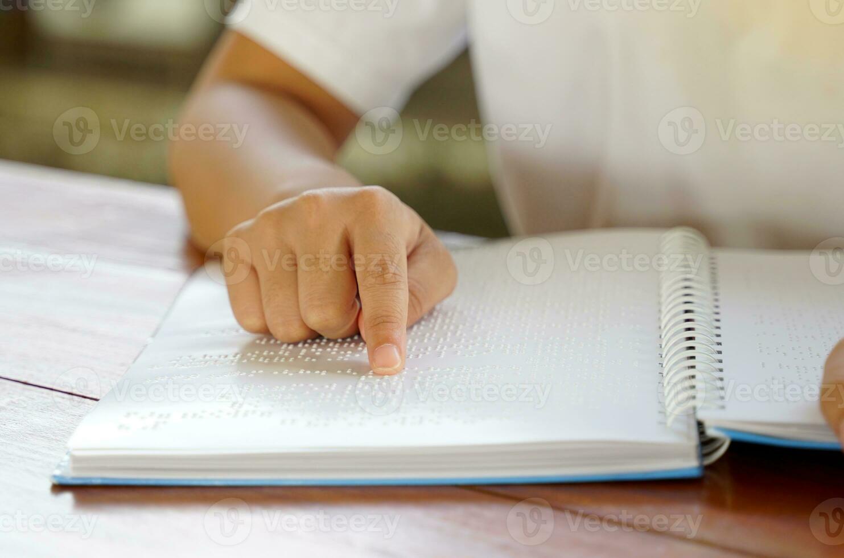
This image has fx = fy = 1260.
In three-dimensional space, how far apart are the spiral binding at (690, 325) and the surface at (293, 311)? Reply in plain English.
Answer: Approximately 187 mm.
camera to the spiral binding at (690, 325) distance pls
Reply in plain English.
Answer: Maybe 575 mm.
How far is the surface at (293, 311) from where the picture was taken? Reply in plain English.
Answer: About 608 mm.
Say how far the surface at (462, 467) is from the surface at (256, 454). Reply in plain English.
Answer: My estimate is 83 mm.
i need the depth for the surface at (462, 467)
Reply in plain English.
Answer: That's 508 mm.
